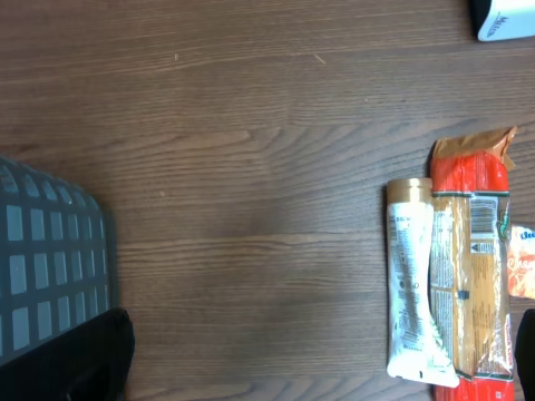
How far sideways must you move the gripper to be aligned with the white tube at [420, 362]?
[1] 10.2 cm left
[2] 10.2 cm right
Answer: 2
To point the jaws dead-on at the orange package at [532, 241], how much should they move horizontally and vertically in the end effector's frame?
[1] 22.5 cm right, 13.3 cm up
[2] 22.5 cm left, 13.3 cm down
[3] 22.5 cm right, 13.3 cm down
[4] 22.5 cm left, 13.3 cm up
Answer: 3
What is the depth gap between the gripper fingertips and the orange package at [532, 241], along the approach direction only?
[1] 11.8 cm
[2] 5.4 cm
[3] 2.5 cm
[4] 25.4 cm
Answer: 4
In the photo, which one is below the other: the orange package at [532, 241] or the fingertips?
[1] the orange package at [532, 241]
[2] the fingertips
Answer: 2
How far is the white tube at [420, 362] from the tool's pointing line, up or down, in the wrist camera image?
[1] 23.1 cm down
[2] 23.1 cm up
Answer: 1
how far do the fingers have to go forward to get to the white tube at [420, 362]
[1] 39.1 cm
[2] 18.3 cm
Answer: 2
